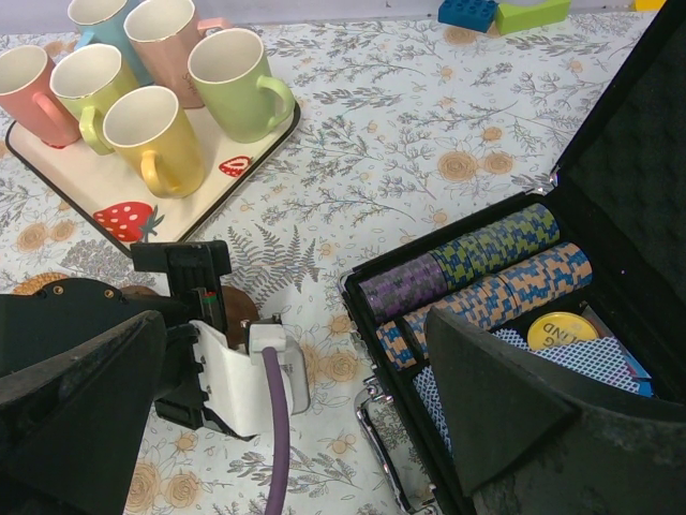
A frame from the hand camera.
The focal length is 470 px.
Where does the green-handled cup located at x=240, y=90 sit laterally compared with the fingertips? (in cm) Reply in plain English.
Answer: The horizontal offset in the image from the tool tip to the green-handled cup located at x=240, y=90 is 6 cm left.
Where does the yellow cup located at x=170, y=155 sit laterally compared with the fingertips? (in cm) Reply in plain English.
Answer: The horizontal offset in the image from the tool tip to the yellow cup located at x=170, y=155 is 13 cm left.
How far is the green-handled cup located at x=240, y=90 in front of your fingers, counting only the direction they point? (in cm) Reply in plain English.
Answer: Moving straight along its axis, the tool tip reaches the level of the green-handled cup located at x=240, y=90 after 35 cm.
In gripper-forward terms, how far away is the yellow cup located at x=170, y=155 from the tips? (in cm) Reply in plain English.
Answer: The yellow cup located at x=170, y=155 lies ahead of the gripper tips, along the gripper axis, by 30 cm.
